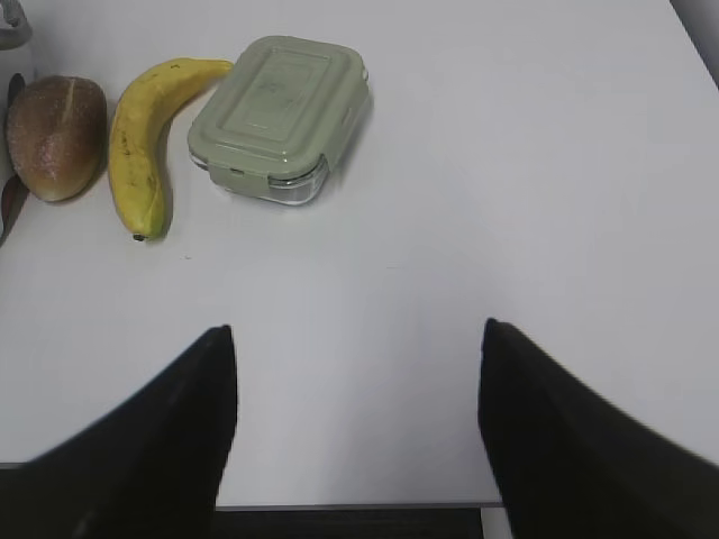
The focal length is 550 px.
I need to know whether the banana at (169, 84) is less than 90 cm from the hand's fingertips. Yes.
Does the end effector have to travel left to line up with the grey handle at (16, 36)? Yes.
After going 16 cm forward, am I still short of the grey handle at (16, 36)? Yes.
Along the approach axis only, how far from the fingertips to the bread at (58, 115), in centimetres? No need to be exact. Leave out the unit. 33
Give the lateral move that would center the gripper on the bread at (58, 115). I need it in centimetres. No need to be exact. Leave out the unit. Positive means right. -22
